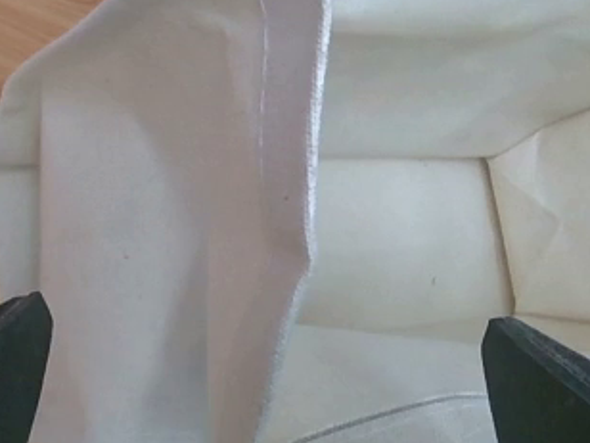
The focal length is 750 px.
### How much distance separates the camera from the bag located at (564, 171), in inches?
~18.0 in

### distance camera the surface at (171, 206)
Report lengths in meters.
~0.209 m

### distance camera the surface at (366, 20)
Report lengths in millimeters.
~248 mm

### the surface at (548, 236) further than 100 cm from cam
nope

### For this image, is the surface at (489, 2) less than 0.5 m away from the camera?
yep

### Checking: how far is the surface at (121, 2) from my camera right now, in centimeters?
~18.7 cm

